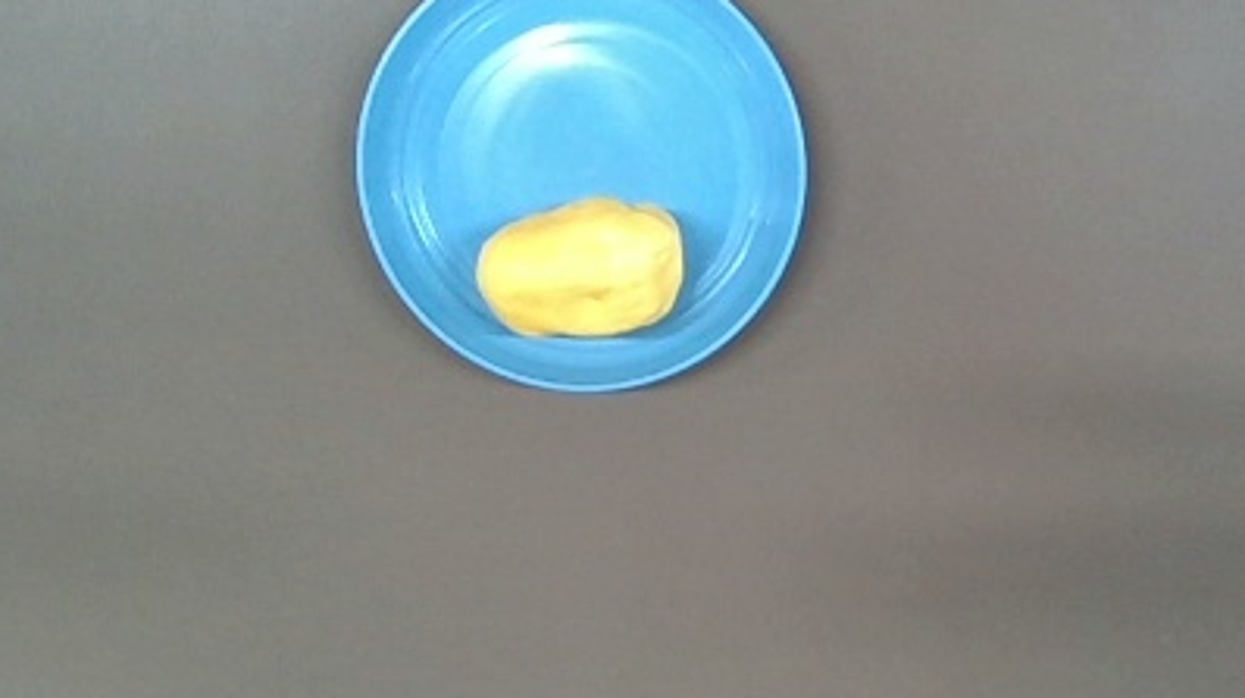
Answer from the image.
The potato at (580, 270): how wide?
0.06 m
